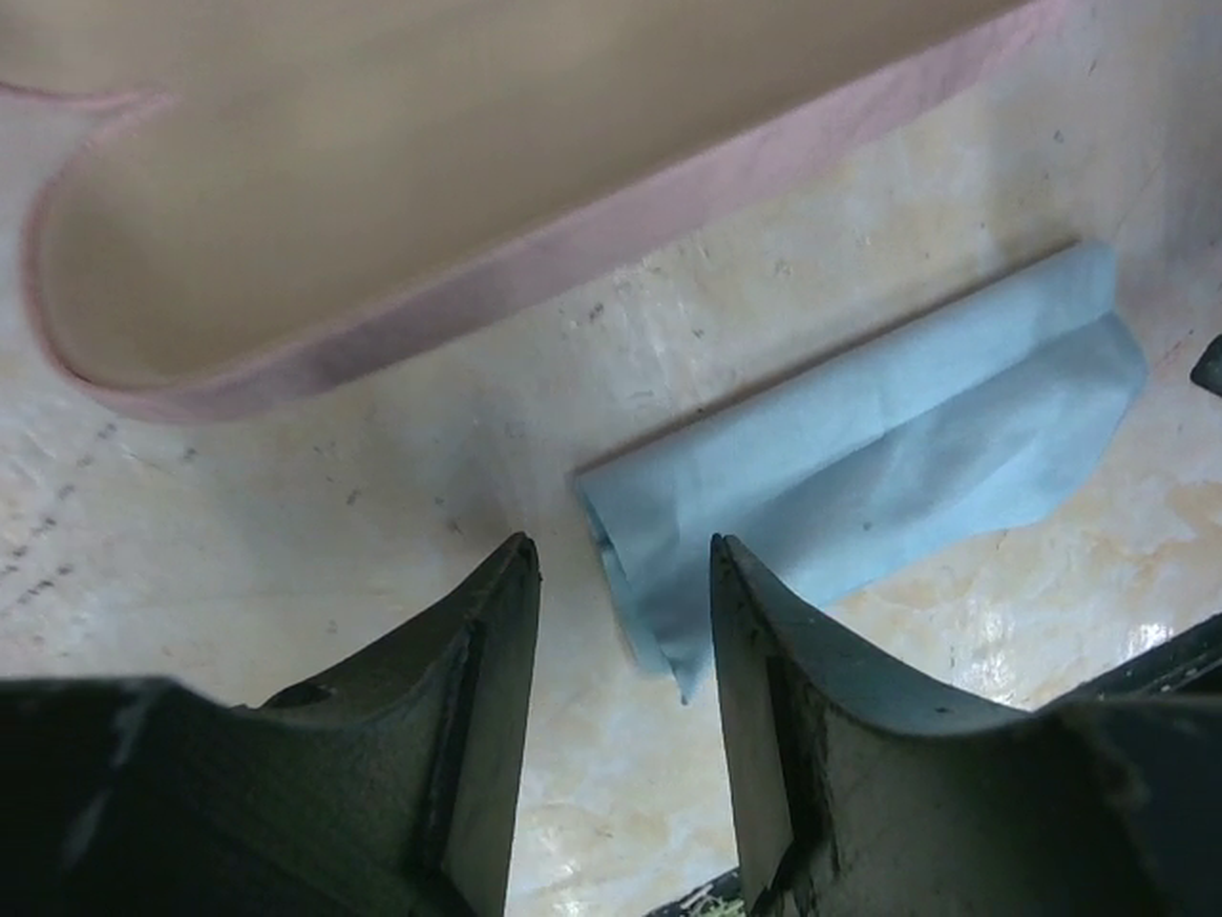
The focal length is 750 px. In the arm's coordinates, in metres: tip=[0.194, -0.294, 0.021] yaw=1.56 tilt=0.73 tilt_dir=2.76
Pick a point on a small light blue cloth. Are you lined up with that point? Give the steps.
Small light blue cloth: at (948, 430)
Going straight down, the gripper lands at: (616, 546)
Offset right in the image ≈ 0.079 m
Offset up in the image ≈ 0.021 m
Image right, in the arm's axes = (cos(yaw), sin(yaw)) = (cos(1.56), sin(1.56)) = (0.011, 1.000)
Image up, in the arm's axes = (-sin(yaw), cos(yaw)) = (-1.000, 0.011)
Move = offset right * image right + offset up * image up = 0.079 * (0.011, 1.000) + 0.021 * (-1.000, 0.011) = (-0.020, 0.079) m
New position = tip + move = (0.194, -0.294) + (-0.020, 0.079) = (0.174, -0.215) m
Length of the move = sqrt((-0.020)^2 + 0.079^2) = 0.081 m
Lined up (within 0.02 m)? 0.081 >= 0.02, so no
